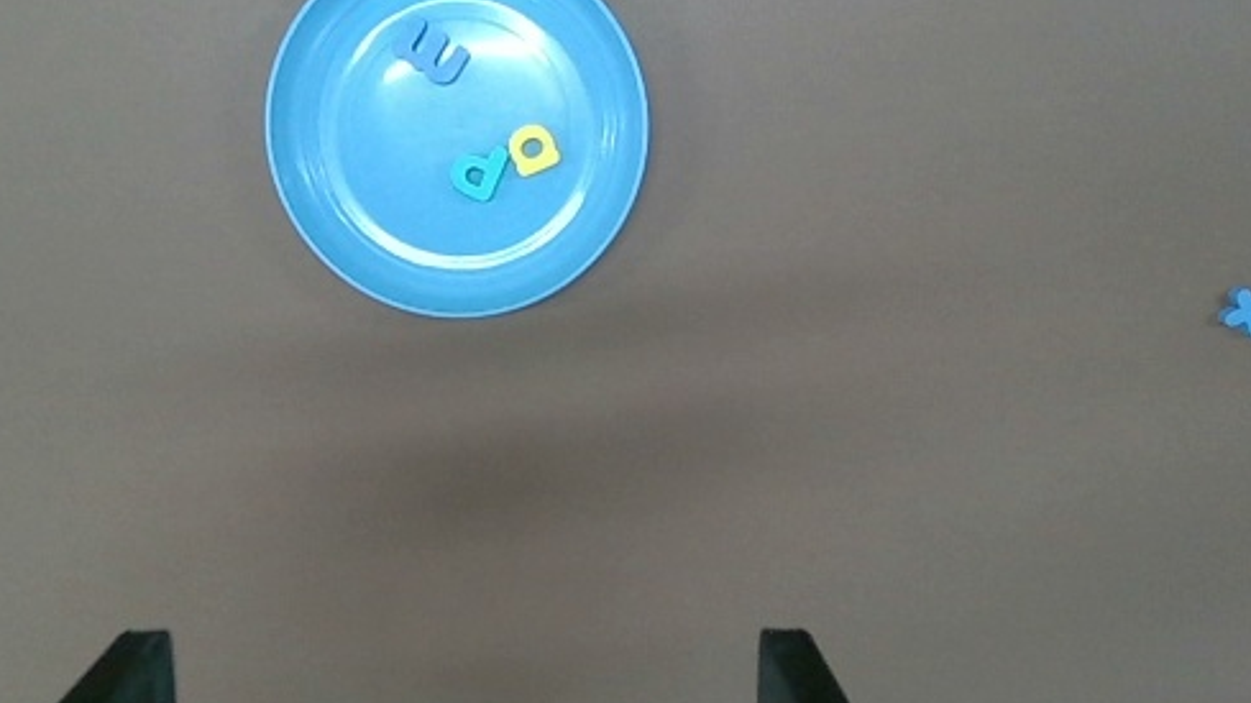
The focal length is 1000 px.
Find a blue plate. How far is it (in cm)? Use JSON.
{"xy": [459, 113], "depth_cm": 53.1}
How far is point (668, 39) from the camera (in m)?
0.529
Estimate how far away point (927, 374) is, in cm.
56.0
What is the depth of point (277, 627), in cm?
58.2
